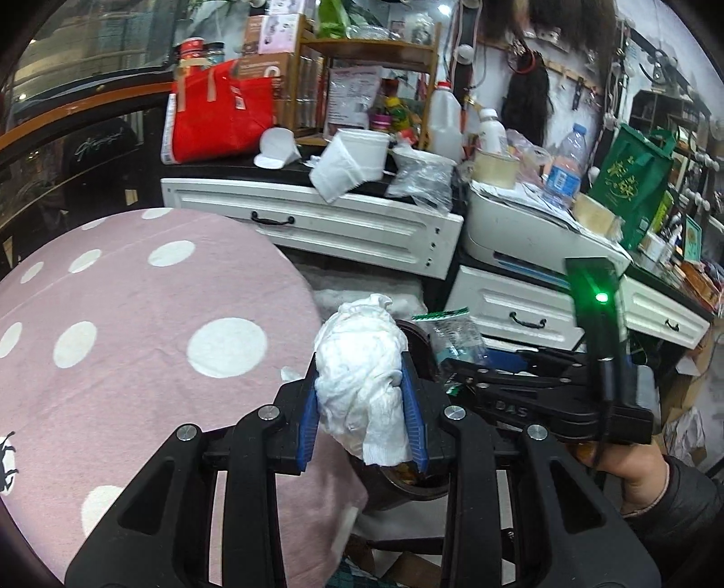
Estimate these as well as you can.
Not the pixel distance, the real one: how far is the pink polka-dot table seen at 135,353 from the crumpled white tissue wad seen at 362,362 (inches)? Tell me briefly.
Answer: roughly 8.7 inches
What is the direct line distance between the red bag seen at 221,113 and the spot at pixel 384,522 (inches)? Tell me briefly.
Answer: Just about 46.7 inches.
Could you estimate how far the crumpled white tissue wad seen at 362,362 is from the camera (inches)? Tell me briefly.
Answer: The camera is 4.0 inches from the crumpled white tissue wad seen at 362,362.
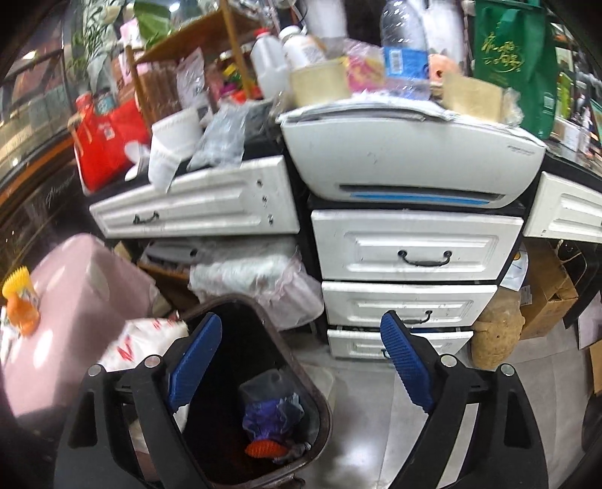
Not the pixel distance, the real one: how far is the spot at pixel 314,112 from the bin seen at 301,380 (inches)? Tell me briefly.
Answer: roughly 13.3 inches
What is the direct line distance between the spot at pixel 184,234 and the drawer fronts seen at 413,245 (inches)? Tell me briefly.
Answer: Just about 19.7 inches.
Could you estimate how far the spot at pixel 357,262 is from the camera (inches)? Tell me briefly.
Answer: The camera is 17.9 inches from the spot at pixel 357,262.
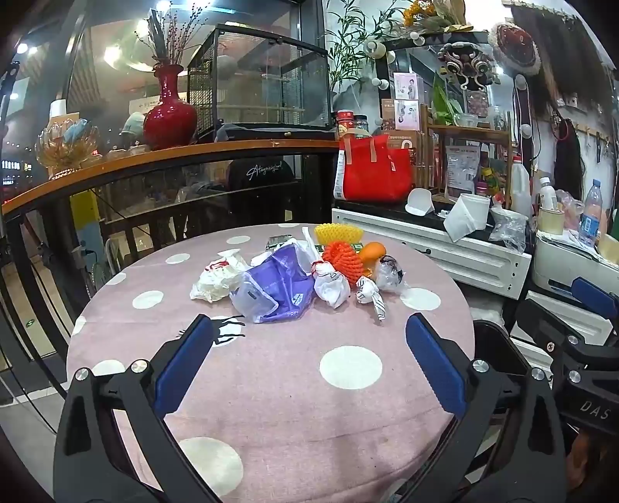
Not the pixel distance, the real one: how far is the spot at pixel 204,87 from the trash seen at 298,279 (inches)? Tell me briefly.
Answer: roughly 33.0 inches
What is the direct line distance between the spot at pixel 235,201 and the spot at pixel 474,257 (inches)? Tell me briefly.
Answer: Just about 51.2 inches.
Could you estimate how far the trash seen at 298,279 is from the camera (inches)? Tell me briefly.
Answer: The camera is 15.1 inches from the trash seen at 298,279.
